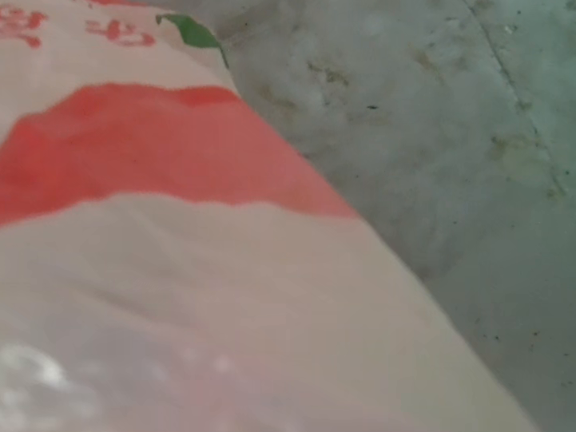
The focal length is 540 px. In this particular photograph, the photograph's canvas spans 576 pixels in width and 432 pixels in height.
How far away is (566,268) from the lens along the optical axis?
0.704ft

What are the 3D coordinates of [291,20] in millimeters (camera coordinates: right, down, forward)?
(-1, -66, 206)

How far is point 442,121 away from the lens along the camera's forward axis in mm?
212

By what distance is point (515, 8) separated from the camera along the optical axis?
8.64 inches

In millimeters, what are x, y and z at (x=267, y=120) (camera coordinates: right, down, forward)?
(-10, -32, 202)

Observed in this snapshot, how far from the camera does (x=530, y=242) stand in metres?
0.213

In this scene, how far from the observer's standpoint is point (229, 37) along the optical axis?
202mm

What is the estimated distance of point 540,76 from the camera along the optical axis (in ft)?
0.718

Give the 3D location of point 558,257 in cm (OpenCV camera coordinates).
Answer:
(8.8, 1.4, 21.5)

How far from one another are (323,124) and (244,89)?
0.101 ft

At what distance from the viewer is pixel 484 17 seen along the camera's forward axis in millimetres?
218

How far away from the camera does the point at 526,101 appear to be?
0.217m

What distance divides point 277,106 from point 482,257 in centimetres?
8.6

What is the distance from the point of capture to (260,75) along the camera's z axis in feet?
0.665
